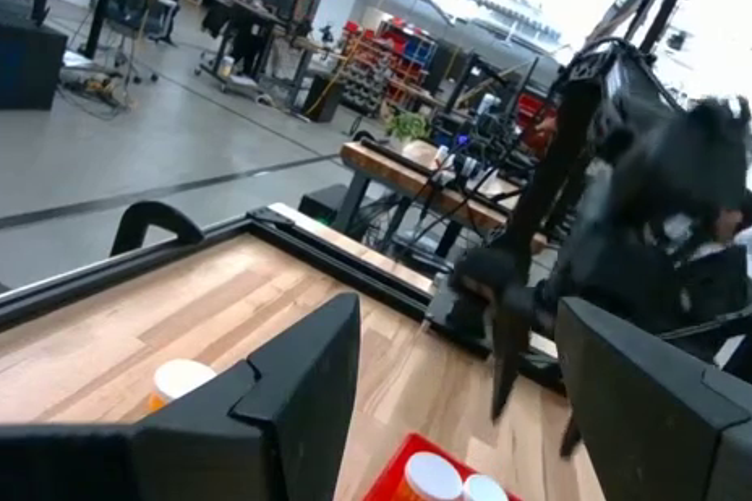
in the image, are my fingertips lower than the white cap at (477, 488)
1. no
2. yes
1
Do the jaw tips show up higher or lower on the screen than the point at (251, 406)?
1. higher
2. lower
1
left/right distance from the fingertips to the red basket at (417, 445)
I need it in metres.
Left: 0.012m
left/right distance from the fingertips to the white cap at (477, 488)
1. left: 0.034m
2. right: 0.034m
2
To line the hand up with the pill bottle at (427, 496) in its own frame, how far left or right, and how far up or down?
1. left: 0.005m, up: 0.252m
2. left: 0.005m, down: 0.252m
2
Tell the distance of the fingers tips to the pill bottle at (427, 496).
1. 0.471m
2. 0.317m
2
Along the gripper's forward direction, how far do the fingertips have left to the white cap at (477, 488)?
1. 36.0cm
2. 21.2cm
2
